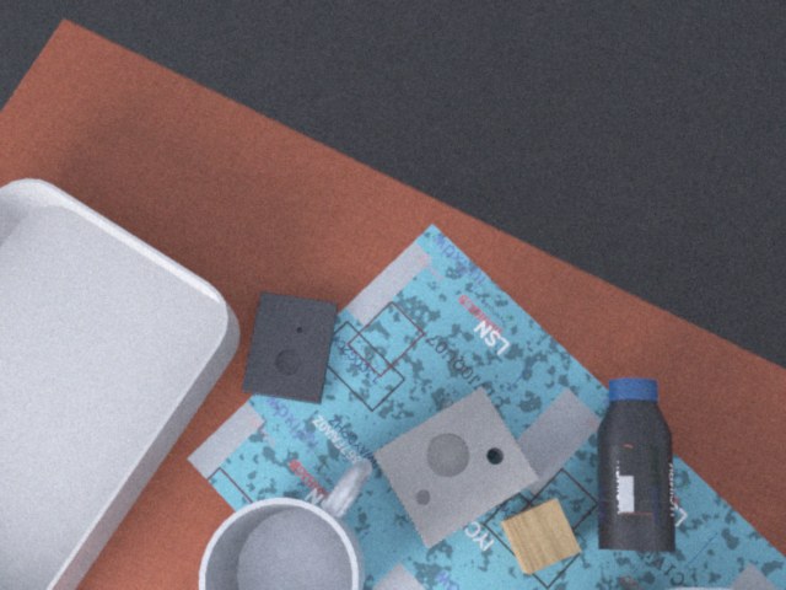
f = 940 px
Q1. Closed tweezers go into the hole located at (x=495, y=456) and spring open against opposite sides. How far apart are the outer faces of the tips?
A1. Roughly 11 mm

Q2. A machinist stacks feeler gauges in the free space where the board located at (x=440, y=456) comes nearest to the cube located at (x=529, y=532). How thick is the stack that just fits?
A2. Roughly 10 mm

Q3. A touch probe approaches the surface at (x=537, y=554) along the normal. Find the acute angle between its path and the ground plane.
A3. Roughly 90 deg

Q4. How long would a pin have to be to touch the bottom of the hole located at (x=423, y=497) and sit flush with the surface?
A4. Roughly 4 mm

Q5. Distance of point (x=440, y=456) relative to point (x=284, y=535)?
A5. Roughly 109 mm

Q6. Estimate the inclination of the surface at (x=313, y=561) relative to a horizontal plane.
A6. Roughly 0 deg

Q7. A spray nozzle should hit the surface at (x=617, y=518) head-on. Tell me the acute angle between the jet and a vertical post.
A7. Roughly 43 deg

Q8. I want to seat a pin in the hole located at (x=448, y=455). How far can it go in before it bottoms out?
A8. Roughly 8 mm

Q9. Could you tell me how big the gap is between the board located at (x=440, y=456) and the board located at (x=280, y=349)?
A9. Roughly 47 mm

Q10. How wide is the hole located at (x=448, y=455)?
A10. Roughly 27 mm

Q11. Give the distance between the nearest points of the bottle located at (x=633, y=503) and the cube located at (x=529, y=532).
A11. Roughly 13 mm

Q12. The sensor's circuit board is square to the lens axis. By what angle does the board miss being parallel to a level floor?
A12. Roughly 14 deg

